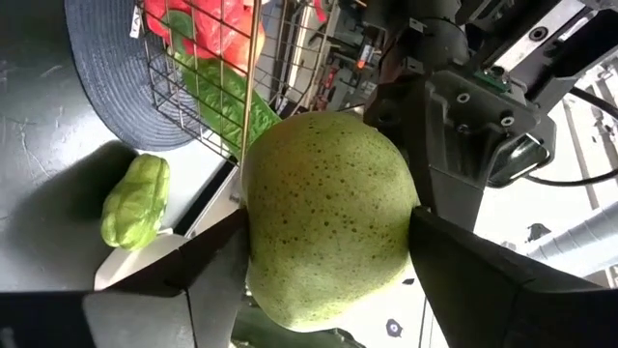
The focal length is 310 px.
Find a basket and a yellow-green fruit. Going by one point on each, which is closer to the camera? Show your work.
Basket: at (296, 22), depth ~ 63.7 cm
Yellow-green fruit: at (331, 198), depth ~ 9.1 cm
Depths: 9.1 < 63.7
Closer: yellow-green fruit
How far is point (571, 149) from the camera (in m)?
2.860
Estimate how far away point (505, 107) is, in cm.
14.1
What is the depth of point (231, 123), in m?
0.305
